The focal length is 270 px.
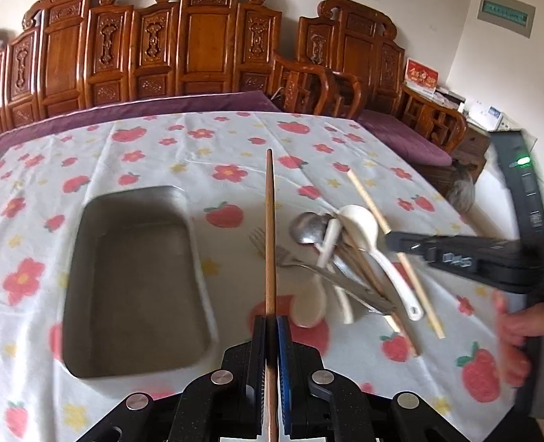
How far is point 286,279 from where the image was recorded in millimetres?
286

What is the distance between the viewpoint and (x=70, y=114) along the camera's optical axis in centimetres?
90.3

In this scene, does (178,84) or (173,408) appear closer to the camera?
(173,408)

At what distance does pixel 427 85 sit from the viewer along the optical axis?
143.7 centimetres

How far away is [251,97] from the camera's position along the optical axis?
3.776 ft

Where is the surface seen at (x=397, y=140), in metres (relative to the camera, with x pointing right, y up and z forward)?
(0.507, 0.341, 1.005)

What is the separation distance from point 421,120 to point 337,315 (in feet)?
4.757

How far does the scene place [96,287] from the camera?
0.235 metres

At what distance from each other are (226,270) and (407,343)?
8.28 inches

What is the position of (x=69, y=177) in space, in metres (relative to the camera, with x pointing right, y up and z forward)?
(-0.347, 0.088, 0.374)

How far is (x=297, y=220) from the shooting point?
1.139 feet

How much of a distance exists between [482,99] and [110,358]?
2121 mm

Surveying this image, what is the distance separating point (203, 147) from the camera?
0.489m

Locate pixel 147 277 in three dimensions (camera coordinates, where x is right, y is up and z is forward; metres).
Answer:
(-0.128, -0.055, 0.258)

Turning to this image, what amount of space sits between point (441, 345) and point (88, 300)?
0.381 m

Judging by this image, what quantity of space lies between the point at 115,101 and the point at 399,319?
4.394 feet

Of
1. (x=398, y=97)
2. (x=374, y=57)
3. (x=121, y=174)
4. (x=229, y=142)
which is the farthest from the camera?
(x=398, y=97)

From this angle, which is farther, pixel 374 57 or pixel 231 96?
pixel 374 57

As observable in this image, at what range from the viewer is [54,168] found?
1.289ft

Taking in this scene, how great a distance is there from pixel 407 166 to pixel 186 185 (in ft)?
1.661

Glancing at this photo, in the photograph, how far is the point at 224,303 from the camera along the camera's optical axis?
0.251 metres

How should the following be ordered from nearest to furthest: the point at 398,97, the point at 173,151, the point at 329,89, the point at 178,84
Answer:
the point at 173,151 → the point at 329,89 → the point at 178,84 → the point at 398,97

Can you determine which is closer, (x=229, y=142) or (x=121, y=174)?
(x=121, y=174)
